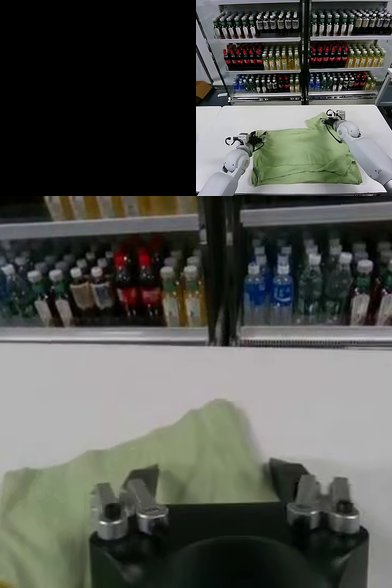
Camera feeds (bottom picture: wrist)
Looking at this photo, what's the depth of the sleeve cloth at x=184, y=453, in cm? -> 24.1 centimeters
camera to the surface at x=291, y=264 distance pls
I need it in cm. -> 101.6 centimeters
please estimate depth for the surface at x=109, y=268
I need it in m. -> 1.109 meters
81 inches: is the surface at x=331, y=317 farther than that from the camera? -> No
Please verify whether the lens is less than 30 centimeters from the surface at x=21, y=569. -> Yes
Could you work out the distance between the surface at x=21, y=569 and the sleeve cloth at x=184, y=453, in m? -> 0.114 meters
